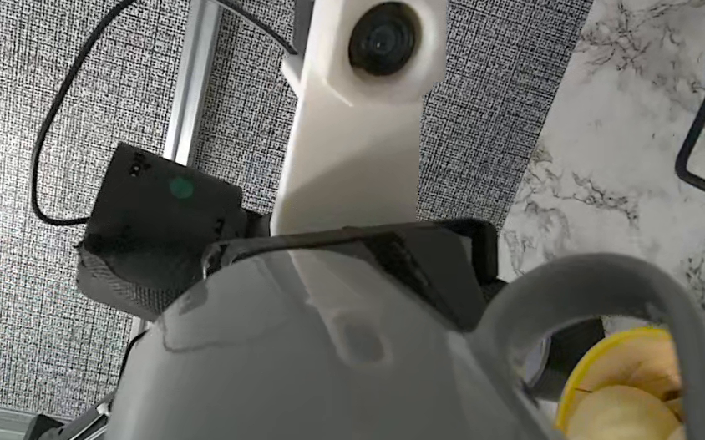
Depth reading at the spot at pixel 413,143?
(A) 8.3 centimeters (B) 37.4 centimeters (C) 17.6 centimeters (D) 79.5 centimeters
C
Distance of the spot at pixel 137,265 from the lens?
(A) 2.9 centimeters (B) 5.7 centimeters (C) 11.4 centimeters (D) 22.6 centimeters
D
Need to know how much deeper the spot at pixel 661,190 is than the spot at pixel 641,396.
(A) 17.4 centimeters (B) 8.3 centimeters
B
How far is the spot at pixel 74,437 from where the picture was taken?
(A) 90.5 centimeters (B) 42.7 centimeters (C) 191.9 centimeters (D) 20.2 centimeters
B
